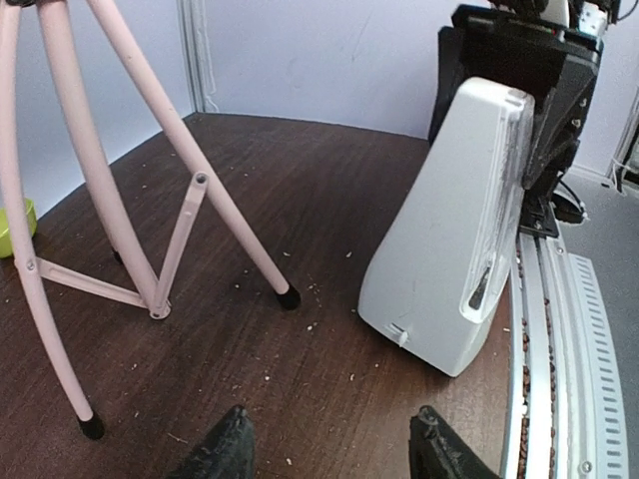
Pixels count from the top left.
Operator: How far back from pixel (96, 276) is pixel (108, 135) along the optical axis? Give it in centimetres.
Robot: approx. 23.0 cm
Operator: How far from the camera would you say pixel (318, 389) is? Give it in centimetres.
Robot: approx. 25.3 cm
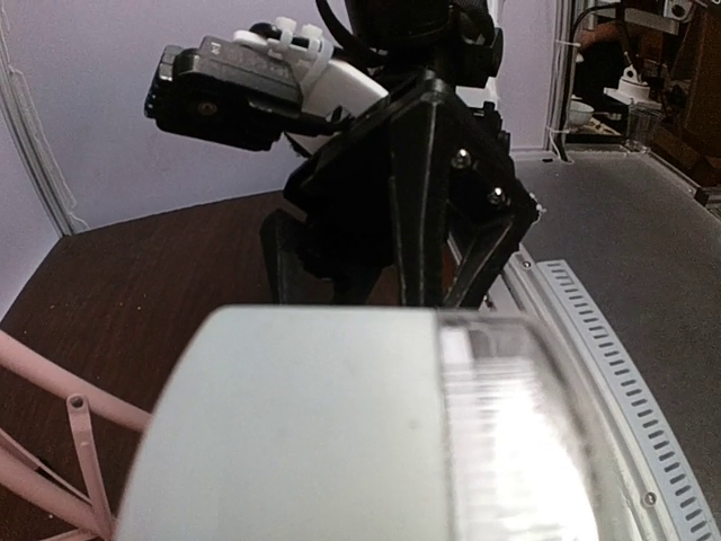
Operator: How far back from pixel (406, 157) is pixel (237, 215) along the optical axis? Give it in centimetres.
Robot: approx. 44.2 cm
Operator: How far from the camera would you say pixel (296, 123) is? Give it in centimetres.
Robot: approx. 13.1 cm
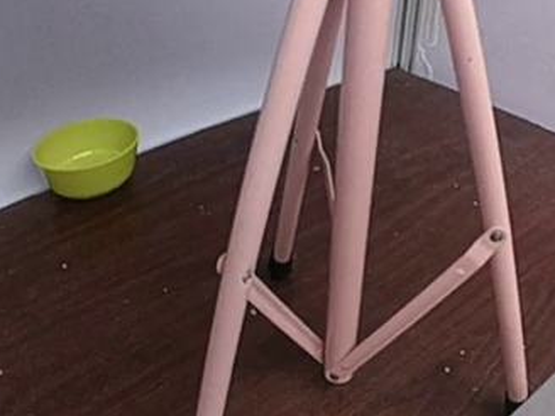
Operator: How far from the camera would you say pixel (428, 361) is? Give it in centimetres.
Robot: approx. 38.6 cm
